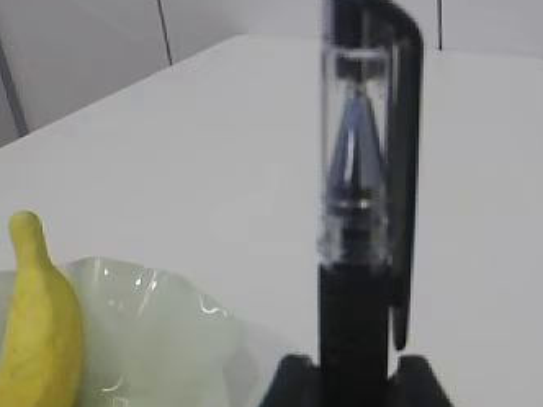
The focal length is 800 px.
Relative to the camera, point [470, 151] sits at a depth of 66 centimeters.
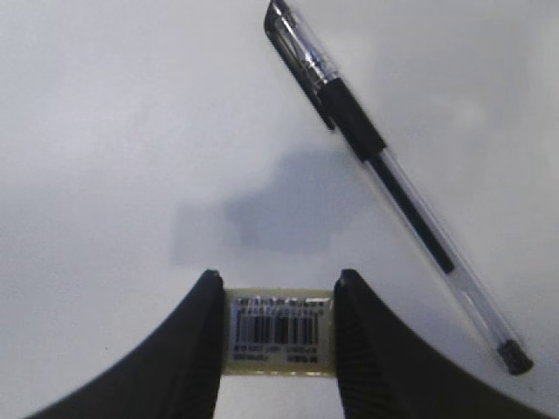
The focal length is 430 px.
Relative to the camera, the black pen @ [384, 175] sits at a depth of 15 centimeters.
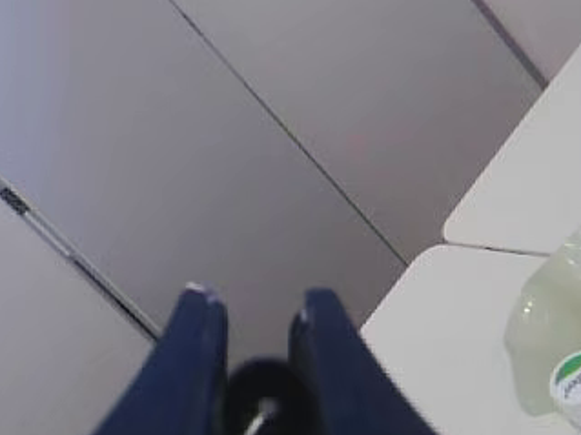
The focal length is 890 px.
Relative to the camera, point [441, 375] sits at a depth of 78 centimeters.
